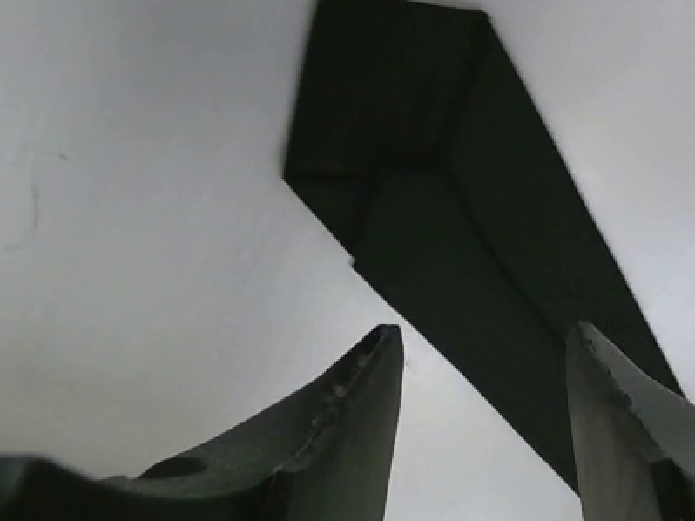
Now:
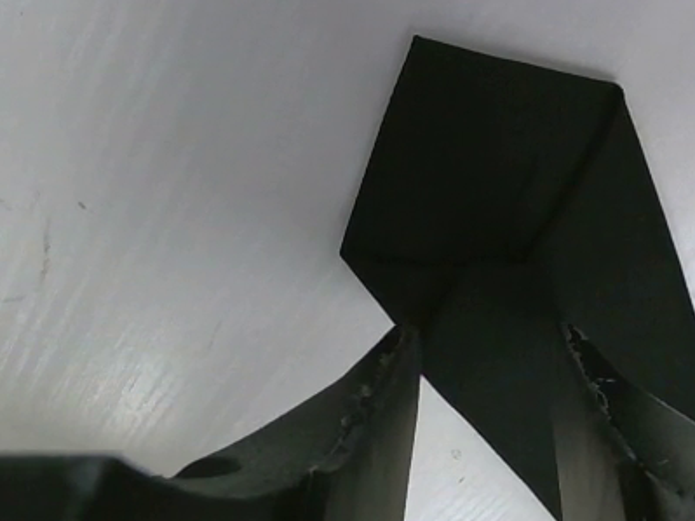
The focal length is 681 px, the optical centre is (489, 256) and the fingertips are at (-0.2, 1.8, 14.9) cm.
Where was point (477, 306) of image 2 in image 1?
[402, 215]
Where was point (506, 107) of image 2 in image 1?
[398, 39]
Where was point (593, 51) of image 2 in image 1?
out of view
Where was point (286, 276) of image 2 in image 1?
[239, 202]
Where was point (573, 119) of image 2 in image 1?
[453, 44]
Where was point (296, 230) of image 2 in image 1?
[243, 162]
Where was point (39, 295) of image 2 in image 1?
[32, 241]
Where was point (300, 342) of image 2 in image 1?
[258, 262]
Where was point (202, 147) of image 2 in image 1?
[158, 95]
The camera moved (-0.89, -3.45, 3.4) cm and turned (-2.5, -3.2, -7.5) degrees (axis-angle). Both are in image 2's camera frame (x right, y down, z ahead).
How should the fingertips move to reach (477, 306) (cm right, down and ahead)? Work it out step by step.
Match in image 1: (402, 215)
Lens distortion: small
Corrected for the turn = (402, 215) rotated by (2.5, 3.2, 7.5) degrees = (448, 177)
Shift in y = 177 - 306 = -129 px
Pixels from centre = 177 - 256 = -79 px
Depth = (focal length * move down - pixels from centre * move ahead) / shift = (681 * (-3.45) - (-79) * 3.4) / (-129) = (-2349.45 - (-268.6)) / (-129) = -2080.85 / (-129) = 16.1 cm
Right of the camera = (x - centre x) * depth / focal length = (477 - 489) * 16.1 / 681 = -0.3 cm
Down from the camera = (y - centre y) * depth / focal length = (306 - 256) * 16.1 / 681 = 1.2 cm
From the fingertips = (right, down, depth) - fingertips = (-0.3, 1.2, 16.1) - (-0.2, 1.8, 14.9) = (-0.1, -0.6, 1.2) cm
Between the fingers? maybe
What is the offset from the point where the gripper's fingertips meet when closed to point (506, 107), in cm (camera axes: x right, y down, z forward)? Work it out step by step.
Match in image 1: (398, 39)
Lens distortion: small
Corrected for the turn = (398, 39) rotated by (2.5, 3.2, 7.5) degrees = (467, -1)
Shift in y = -1 - 107 = -108 px
Pixels from centre = -1 - 256 = -257 px
Depth = (focal length * move down - pixels from centre * move ahead) / shift = (681 * (-3.45) - (-257) * 3.4) / (-108) = (-2349.45 - (-873.8)) / (-108) = -1475.65 / (-108) = 13.7 cm
Right of the camera = (x - centre x) * depth / focal length = (506 - 489) * 13.7 / 681 = 0.3 cm
Down from the camera = (y - centre y) * depth / focal length = (107 - 256) * 13.7 / 681 = -3.0 cm
From the fingertips = (right, down, depth) - fingertips = (0.3, -3.0, 13.7) - (-0.2, 1.8, 14.9) = (0.5, -4.8, -1.2) cm
Between the fingers? no
